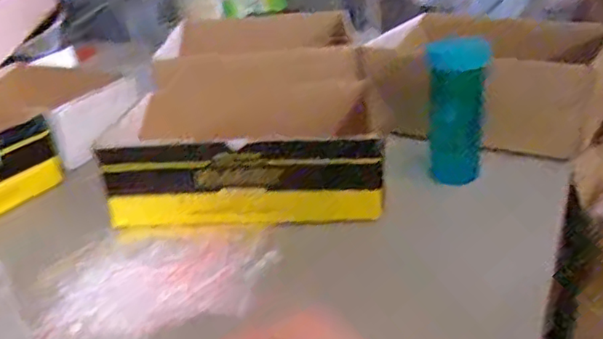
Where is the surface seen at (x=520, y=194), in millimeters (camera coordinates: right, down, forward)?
(290, 34, 749)

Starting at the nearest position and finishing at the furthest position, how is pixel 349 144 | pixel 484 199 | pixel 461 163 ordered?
1. pixel 349 144
2. pixel 461 163
3. pixel 484 199

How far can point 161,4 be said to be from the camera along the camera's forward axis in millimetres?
1423

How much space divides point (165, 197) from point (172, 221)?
26 mm

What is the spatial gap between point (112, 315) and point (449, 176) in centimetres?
40.8

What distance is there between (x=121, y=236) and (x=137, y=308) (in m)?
0.13

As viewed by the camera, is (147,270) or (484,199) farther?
(484,199)

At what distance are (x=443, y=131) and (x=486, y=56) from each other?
0.342 ft

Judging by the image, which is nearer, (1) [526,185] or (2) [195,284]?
(2) [195,284]

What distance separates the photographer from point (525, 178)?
737 millimetres

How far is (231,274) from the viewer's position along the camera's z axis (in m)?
0.54

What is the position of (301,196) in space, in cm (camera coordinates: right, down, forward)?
(0.0, 2.9, 63.0)

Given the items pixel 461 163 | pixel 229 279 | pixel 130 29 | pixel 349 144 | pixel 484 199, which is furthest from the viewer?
pixel 130 29

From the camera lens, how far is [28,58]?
1.05m

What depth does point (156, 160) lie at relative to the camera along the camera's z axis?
0.63 m

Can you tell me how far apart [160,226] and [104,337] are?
0.15 meters

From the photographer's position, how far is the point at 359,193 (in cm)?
62.0

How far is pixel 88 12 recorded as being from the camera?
1385mm

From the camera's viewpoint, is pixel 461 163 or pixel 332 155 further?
pixel 461 163

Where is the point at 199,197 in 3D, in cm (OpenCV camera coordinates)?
(-10.9, 3.1, 63.2)

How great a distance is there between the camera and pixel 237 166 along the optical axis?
0.62m

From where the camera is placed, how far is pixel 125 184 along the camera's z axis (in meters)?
0.64

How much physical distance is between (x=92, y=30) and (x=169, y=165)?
0.89 m
